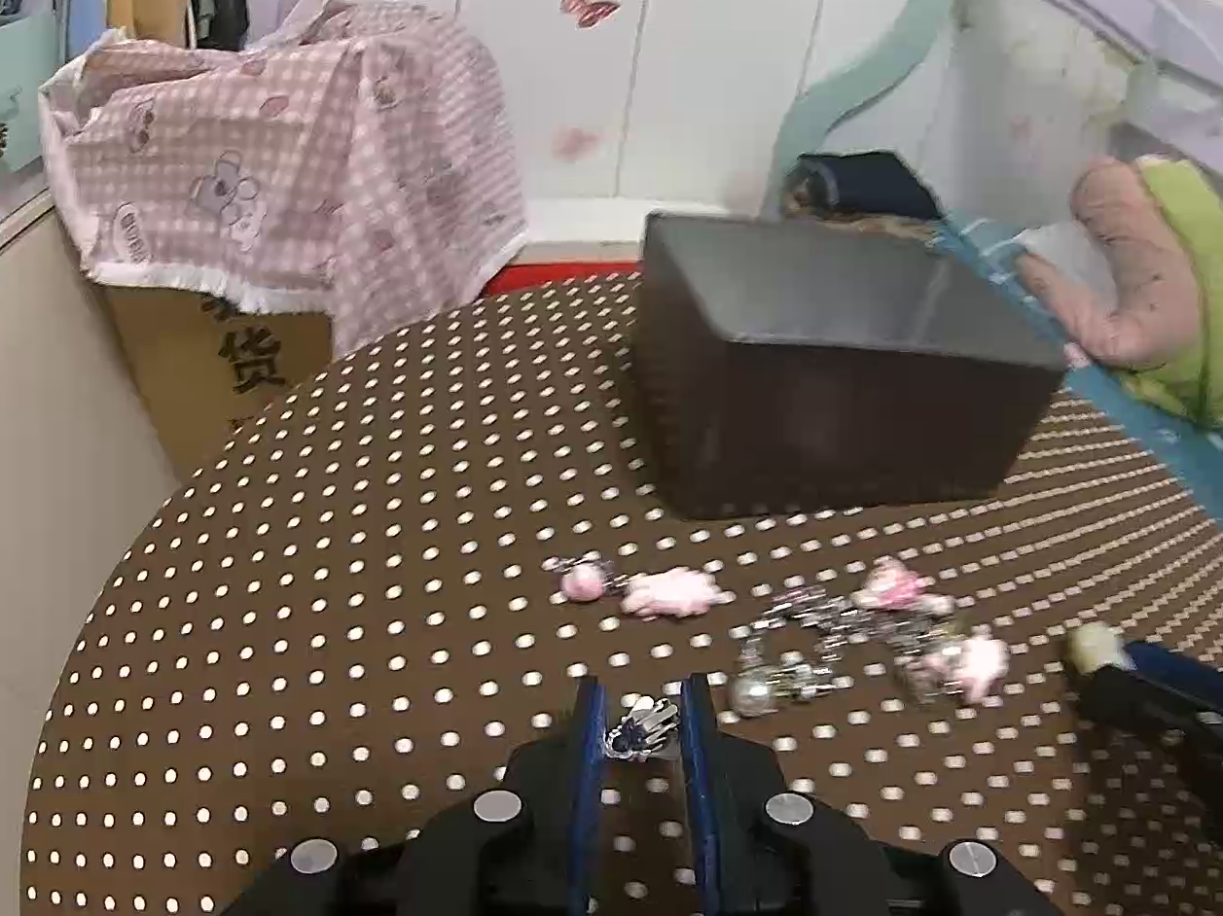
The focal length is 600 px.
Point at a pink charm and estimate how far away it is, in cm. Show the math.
Location: (680, 590)
Edges: (623, 604), (716, 585)
Size in the image = sqrt((716 - 623)**2 + (604 - 585)**2) = 95 px
Real size ~ 2.7 cm
Distance from the camera = focal length * real size / size in the image = 600 * 2.7 / 95 = 17.1 cm
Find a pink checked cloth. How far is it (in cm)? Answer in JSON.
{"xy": [334, 165], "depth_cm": 47.4}
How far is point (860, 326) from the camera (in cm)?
15.7
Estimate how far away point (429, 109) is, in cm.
61.6
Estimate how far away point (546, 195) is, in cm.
125.2
